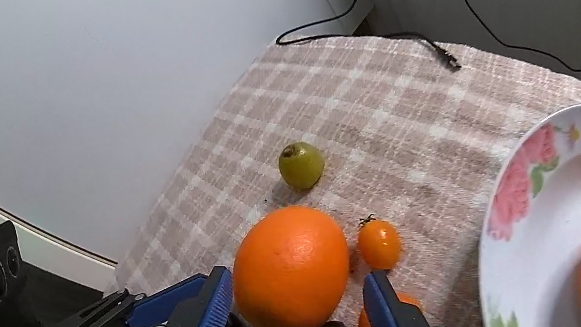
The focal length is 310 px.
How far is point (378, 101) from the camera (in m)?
0.234
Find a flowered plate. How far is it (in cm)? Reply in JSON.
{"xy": [520, 227], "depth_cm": 12.3}
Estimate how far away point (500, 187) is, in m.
0.127
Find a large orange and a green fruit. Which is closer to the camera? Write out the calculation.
Large orange: pixel (291, 261), depth ≈ 14.8 cm
Green fruit: pixel (302, 162), depth ≈ 21.5 cm
Depths: 14.8 < 21.5
Answer: large orange
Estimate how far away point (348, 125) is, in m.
0.236
